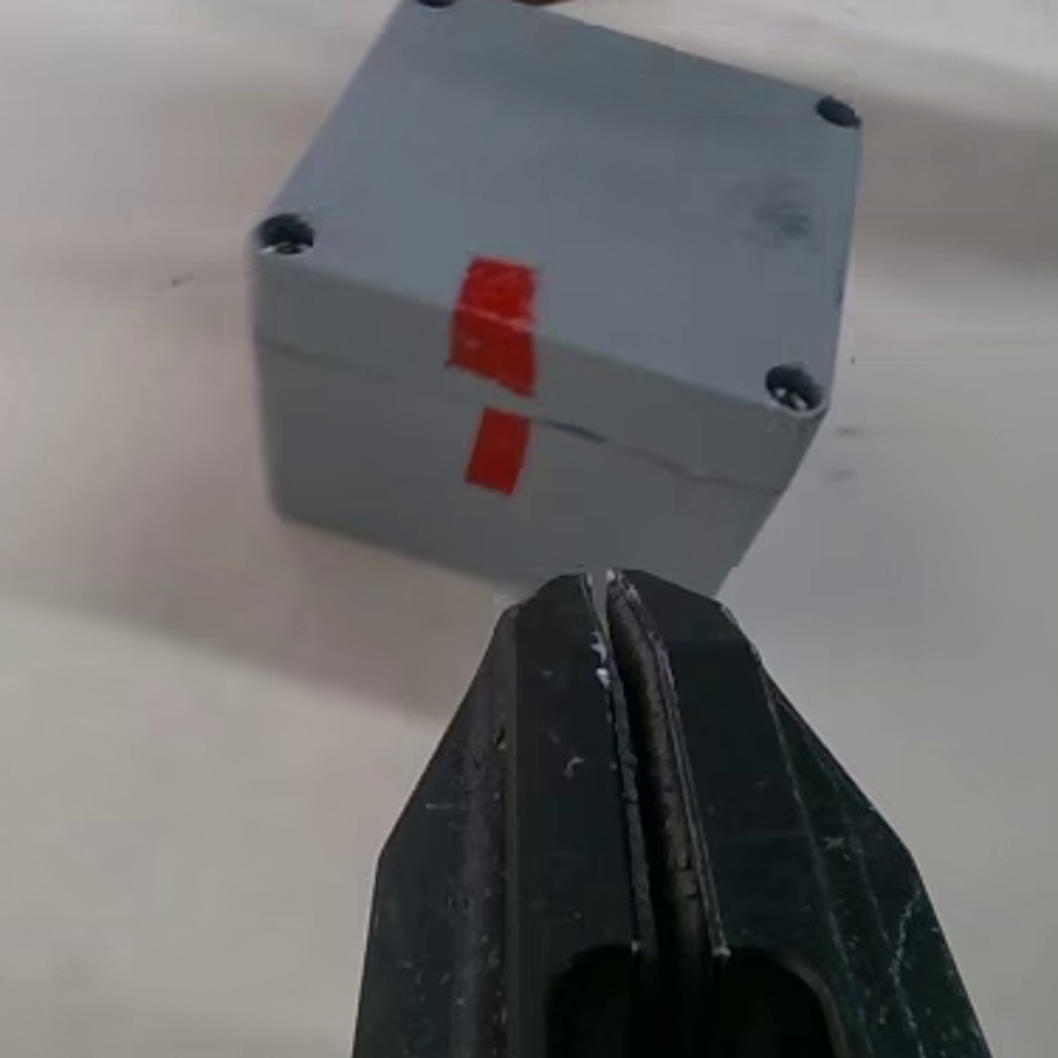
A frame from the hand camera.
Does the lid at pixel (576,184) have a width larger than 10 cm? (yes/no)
no

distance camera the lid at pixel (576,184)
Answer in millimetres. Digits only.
150

